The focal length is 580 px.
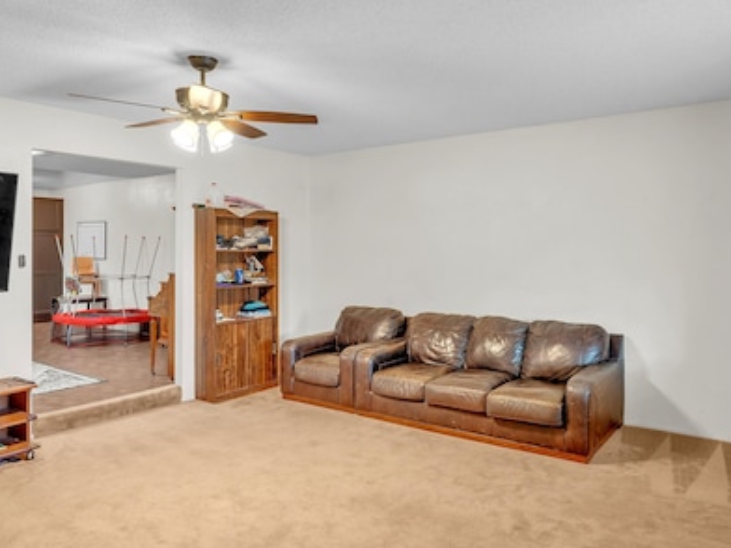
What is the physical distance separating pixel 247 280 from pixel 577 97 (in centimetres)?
369

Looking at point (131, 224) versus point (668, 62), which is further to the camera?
point (131, 224)

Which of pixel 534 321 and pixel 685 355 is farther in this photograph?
pixel 534 321

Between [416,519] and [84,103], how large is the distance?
3784 millimetres

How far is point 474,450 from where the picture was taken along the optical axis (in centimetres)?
401

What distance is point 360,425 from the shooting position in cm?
465

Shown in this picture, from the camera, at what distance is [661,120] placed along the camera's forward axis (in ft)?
13.6

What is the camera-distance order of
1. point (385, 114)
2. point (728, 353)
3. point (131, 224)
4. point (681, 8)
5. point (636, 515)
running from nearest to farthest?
point (681, 8) → point (636, 515) → point (728, 353) → point (385, 114) → point (131, 224)

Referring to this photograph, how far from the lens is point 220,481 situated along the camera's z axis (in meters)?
3.63

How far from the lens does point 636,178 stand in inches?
168

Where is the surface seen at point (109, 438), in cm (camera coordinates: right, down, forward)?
(-184, 121, 455)

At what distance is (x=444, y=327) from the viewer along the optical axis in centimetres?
516

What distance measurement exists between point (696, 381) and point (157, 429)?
4121 millimetres

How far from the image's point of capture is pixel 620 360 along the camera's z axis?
170 inches

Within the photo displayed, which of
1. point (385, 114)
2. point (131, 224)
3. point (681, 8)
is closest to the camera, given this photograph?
point (681, 8)

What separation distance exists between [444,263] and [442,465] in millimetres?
2237

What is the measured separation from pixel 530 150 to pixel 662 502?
3.00 metres

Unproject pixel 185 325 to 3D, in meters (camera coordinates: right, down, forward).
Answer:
(-1.62, 0.47, 5.61)

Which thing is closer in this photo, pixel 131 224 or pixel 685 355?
pixel 685 355

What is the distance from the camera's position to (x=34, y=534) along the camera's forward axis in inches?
121

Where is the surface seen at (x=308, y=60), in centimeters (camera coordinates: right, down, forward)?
(-30, -121, 335)

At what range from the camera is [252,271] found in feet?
20.4

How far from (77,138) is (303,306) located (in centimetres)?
279
